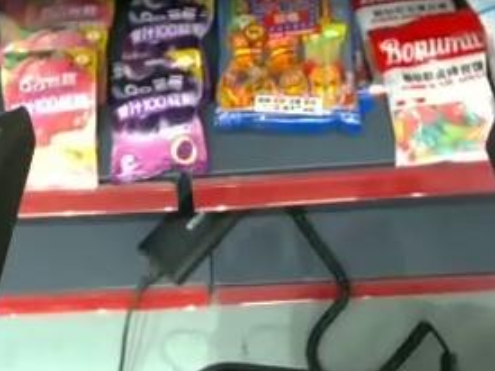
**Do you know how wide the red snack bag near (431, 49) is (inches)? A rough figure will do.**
The red snack bag near (431, 49): about 4 in.

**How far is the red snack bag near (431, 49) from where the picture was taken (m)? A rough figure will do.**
Estimated at 0.65 m.

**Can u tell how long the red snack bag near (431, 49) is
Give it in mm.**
It's 166 mm long.

